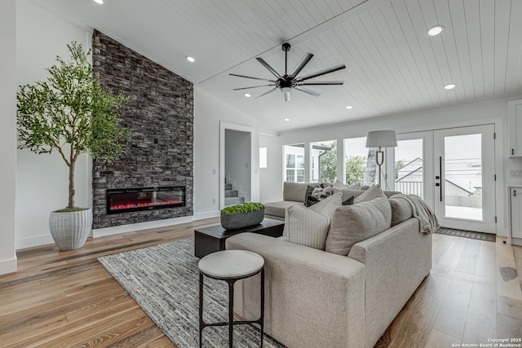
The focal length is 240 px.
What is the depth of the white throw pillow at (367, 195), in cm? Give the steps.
Edges: (353, 201), (384, 193)
Real size ≈ 31.3 cm
Size in pixels = √((384 - 353)² + (201 - 193)²) = 32 px
Distance from the camera = focal length × real size / size in pixels = 240 × 31.3 / 32 = 234.8 cm
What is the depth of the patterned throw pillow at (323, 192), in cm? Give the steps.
Edges: (311, 194), (333, 192)
Real size ≈ 36.5 cm
Size in pixels = √((333 - 311)² + (194 - 192)²) = 22 px
Distance from the camera = focal length × real size / size in pixels = 240 × 36.5 / 22 = 398.2 cm
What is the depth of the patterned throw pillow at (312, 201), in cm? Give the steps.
Edges: (305, 200), (319, 200)
Real size ≈ 24.3 cm
Size in pixels = 319 - 305 = 14 px
Distance from the camera = focal length × real size / size in pixels = 240 × 24.3 / 14 = 416.6 cm
